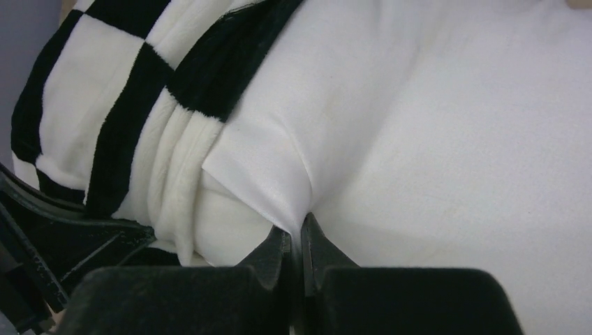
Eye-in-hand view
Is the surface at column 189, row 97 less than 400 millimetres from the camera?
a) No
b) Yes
b
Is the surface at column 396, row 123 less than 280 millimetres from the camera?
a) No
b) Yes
b
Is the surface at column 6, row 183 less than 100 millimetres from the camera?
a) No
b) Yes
a
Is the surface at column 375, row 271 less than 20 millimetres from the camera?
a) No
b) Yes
a
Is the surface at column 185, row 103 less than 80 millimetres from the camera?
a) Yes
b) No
b
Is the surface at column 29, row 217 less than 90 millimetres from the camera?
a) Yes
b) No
b
